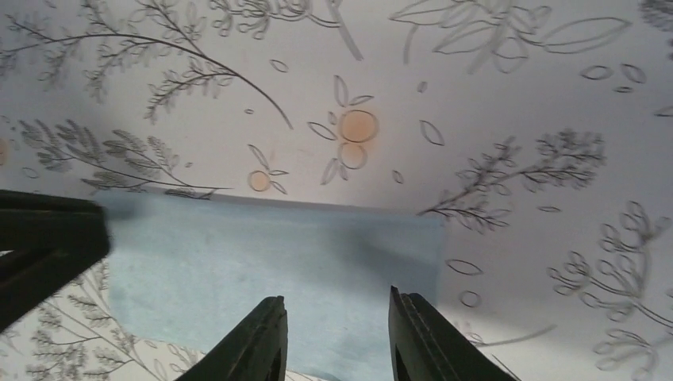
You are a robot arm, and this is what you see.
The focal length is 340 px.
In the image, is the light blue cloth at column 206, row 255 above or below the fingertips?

above

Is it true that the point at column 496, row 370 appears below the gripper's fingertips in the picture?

yes

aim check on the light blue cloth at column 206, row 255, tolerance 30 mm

no

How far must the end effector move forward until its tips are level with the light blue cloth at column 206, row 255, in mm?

42

